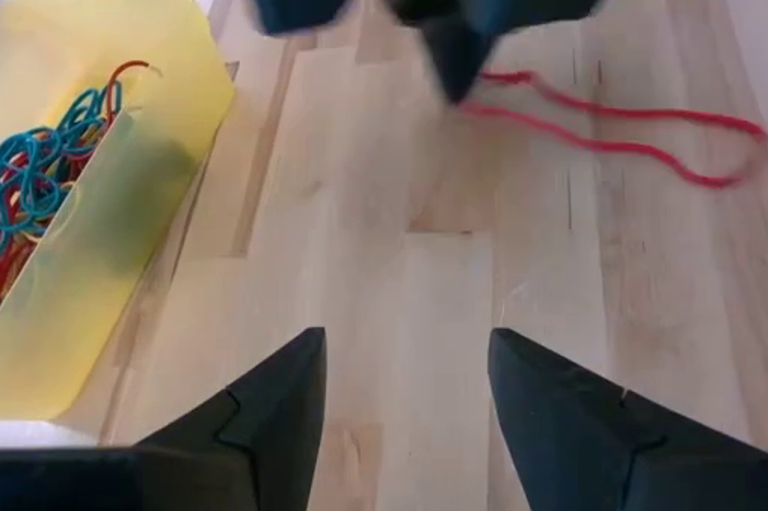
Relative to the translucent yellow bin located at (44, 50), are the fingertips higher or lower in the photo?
The fingertips are lower in the photo.
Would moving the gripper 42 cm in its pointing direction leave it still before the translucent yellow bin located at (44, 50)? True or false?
False.
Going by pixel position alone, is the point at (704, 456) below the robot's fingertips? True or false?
True.
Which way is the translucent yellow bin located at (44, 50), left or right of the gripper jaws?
Easy: left.
